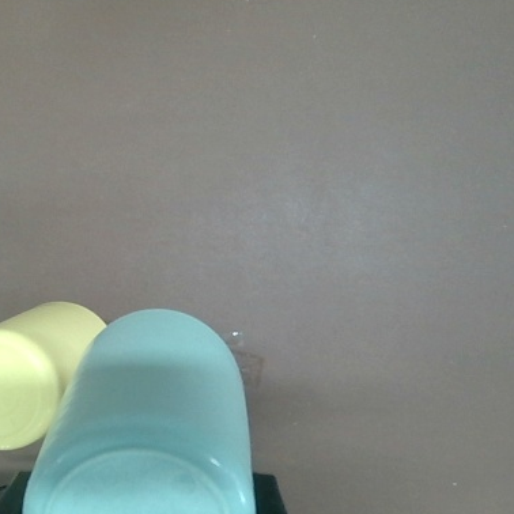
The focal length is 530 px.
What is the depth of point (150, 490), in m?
0.122
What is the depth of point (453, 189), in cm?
37.6
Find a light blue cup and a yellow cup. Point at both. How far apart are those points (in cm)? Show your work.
Light blue cup: pixel (140, 513), depth ~ 12.3 cm
Yellow cup: pixel (10, 373), depth ~ 23.5 cm
Gap across the image ~ 7.0 cm
Depth gap = 23.5 - 12.3 = 11.2 cm
Distance = sqrt(gap across the image**2 + depth gap**2) = sqrt(7.0**2 + 11.2**2) = 13.2 cm
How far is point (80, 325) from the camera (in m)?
0.290
